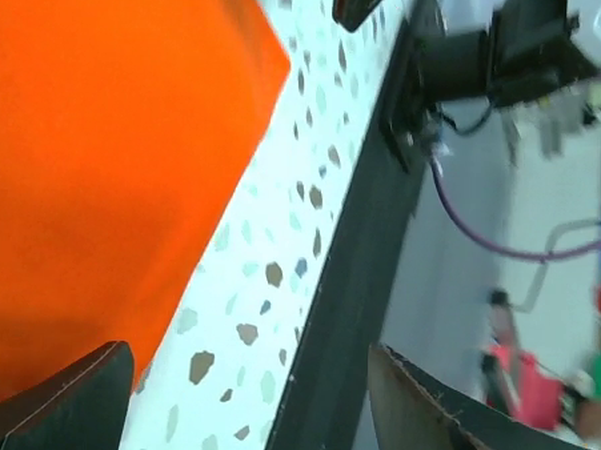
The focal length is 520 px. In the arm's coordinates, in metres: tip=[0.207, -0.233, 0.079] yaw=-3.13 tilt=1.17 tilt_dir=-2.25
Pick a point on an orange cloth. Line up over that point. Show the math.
Orange cloth: at (59, 103)
Spot straight below the gripper: (93, 327)
Error right in the picture ≈ -0.012 m
Error up in the picture ≈ 0.077 m
Picture right, in the arm's axes = (cos(yaw), sin(yaw)) = (cos(-3.13), sin(-3.13)) = (-1.000, -0.012)
Picture up, in the arm's axes = (-sin(yaw), cos(yaw)) = (0.012, -1.000)
Move = error right × picture right + error up × picture up = -0.012 × (-1.000, -0.012) + 0.077 × (0.012, -1.000) = (0.013, -0.077) m
Target = tip + move = (0.207, -0.233) + (0.013, -0.077) = (0.220, -0.310) m
Length of the move = √(0.013² + (-0.077)²) = 0.078 m
Lined up already (within 0.02 m)? 0.078 ≥ 0.02, so no
